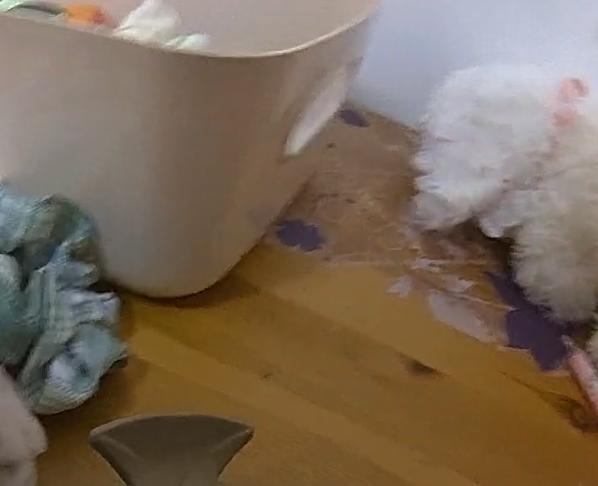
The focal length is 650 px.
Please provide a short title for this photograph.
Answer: Bin and Fluffy Item on Wood
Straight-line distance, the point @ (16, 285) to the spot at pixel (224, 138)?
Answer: approx. 8.2 cm
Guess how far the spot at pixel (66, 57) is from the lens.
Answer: approx. 20.0 cm
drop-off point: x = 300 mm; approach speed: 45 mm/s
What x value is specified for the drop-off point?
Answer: The specified x value for the drop-off point is 300 mm.
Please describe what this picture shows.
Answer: A pale bin with items inside stands on a worn wooden surface marked with purple patches, with crumpled bluish-green fabric to its left and a fluffy white object to its right.
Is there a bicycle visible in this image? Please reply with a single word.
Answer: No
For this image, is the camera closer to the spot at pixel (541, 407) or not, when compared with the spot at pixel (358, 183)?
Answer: yes
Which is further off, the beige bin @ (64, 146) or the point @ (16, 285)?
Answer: the beige bin
